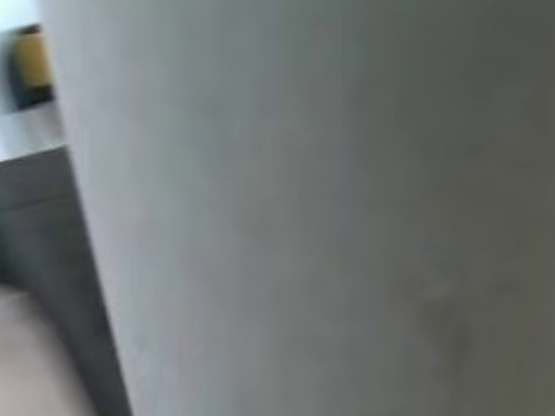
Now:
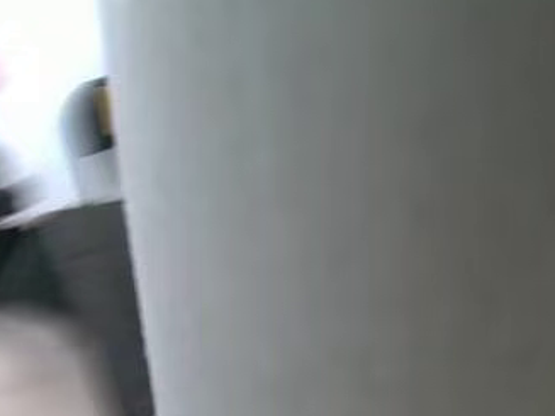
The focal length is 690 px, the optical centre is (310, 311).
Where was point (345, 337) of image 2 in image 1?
out of view
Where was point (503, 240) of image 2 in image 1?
out of view
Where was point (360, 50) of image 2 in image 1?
out of view
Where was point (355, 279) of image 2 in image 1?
out of view
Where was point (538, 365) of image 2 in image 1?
out of view
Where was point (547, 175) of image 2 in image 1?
out of view
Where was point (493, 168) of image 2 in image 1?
out of view
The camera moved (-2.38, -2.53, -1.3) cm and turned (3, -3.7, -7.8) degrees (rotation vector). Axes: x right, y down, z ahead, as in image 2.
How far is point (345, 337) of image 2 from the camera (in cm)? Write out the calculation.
Match in image 1: out of view, so can't triangulate
Depth ~ 4.8 cm
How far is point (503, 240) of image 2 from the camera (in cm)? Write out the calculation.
Match in image 1: out of view, so can't triangulate
Depth ~ 4.4 cm
